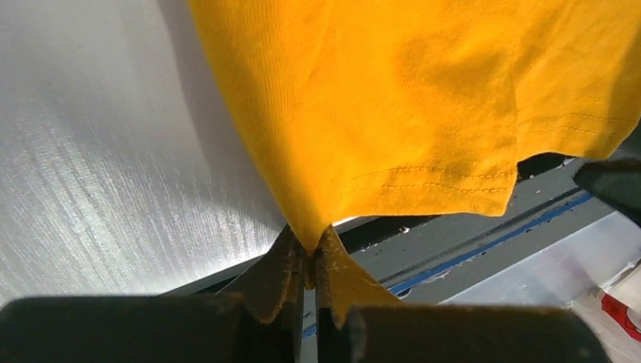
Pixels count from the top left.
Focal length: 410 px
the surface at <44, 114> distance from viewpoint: 8 cm
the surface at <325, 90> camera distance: 12 cm
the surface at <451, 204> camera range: 17 cm
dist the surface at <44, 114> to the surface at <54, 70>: 1 cm
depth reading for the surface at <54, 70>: 8 cm
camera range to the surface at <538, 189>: 25 cm
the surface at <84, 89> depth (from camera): 8 cm
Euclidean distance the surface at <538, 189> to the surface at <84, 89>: 25 cm
